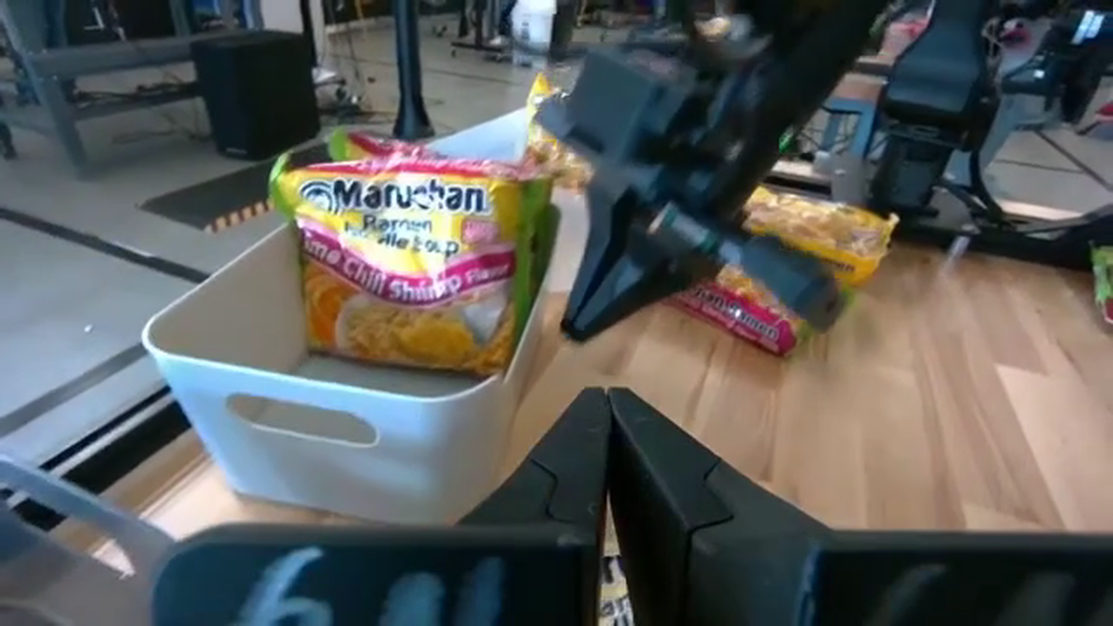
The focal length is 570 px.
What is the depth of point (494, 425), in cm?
22.6
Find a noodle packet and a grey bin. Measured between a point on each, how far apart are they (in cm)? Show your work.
Noodle packet: pixel (414, 223), depth ≈ 27.9 cm
Grey bin: pixel (59, 588), depth ≈ 18.9 cm
Gap in the image plane ≈ 16.9 cm
Depth gap = 27.9 − 18.9 = 9.0 cm
Total distance = √(gap in the image plane² + depth gap²) = √(16.9² + 9.0²) = 19.1 cm
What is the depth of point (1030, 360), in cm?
37.8
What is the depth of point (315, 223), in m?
0.283
